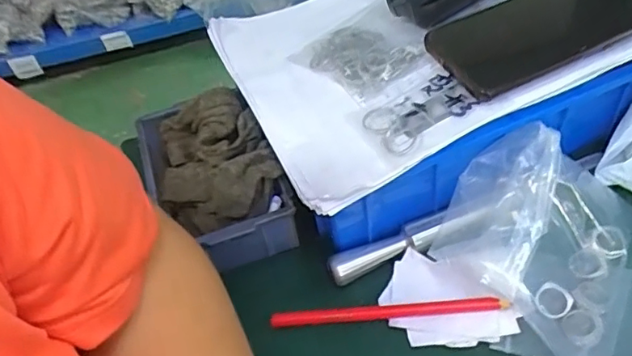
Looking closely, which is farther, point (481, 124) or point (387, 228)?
point (387, 228)

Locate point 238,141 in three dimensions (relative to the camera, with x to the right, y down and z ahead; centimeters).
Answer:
(-5.7, -2.7, 40.5)

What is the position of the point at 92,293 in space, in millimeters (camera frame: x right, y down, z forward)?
(-86, 44, 214)

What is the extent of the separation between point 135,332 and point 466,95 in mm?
235

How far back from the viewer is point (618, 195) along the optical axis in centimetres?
40.7

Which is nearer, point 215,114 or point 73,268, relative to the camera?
point 73,268

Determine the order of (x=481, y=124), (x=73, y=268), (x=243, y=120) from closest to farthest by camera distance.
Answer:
(x=73, y=268) < (x=481, y=124) < (x=243, y=120)

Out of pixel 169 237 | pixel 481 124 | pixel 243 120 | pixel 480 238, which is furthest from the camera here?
pixel 243 120

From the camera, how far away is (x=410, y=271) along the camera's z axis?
1.252 ft

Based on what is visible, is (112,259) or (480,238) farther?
(480,238)

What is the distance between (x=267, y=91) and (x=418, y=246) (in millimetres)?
160

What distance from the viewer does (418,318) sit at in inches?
14.09

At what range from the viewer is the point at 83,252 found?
20.1cm

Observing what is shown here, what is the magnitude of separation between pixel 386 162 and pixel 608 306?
0.178 m

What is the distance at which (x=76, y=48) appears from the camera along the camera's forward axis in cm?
222.3

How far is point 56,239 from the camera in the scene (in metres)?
0.189

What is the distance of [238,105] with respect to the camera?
43.4cm

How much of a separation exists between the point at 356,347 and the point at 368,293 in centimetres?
3.8

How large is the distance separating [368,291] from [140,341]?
0.173m

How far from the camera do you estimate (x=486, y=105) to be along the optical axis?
330mm

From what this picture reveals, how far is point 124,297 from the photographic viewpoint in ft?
0.759

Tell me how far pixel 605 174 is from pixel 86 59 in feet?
7.128

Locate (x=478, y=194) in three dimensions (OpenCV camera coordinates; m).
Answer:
(0.119, 0.012, 0.390)
